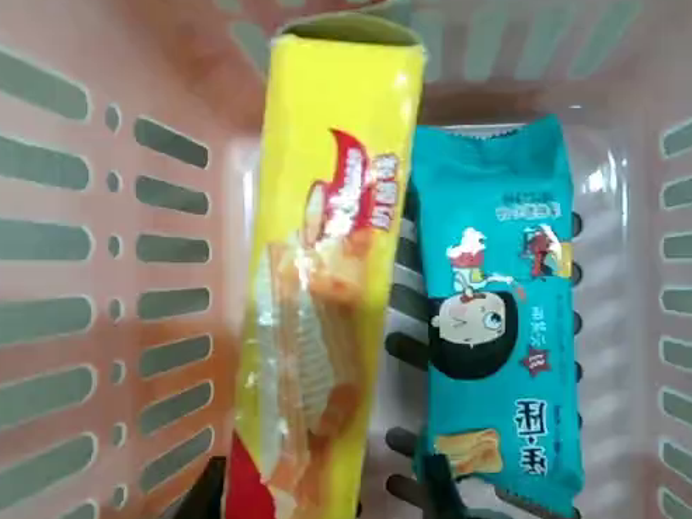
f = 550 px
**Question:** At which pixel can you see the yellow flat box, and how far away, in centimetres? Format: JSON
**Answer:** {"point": [317, 296], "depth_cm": 11}

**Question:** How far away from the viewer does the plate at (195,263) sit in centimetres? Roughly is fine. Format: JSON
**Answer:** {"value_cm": null}

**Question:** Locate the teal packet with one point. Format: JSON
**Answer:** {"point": [498, 324]}

